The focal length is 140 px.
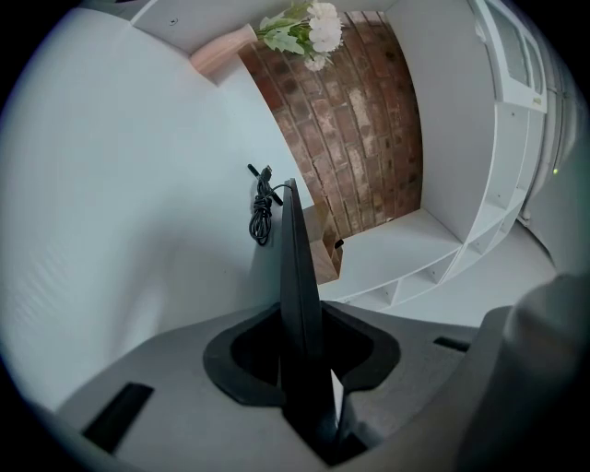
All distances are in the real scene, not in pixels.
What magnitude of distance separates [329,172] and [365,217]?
272 mm

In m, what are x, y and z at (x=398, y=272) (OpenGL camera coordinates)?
(0.307, -0.114, -0.355)

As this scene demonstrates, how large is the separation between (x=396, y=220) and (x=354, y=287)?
32.9cm

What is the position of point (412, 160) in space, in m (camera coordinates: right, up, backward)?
(0.462, 0.294, -0.420)

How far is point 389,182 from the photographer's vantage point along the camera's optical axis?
484 mm

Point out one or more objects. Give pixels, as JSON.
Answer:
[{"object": "keyboard", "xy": [297, 268]}]

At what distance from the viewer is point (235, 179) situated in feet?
0.662

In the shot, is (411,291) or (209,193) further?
(411,291)

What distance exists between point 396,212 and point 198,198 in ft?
2.426

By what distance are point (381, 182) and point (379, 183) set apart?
1.0 centimetres

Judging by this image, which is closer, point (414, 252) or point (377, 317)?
point (377, 317)

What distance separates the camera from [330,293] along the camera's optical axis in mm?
410

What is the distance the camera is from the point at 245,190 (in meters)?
0.221

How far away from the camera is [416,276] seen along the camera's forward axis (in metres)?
0.533

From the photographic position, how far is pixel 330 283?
437 millimetres

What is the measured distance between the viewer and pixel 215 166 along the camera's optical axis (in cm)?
16.5

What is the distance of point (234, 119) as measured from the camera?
0.243m

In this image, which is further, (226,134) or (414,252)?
(414,252)
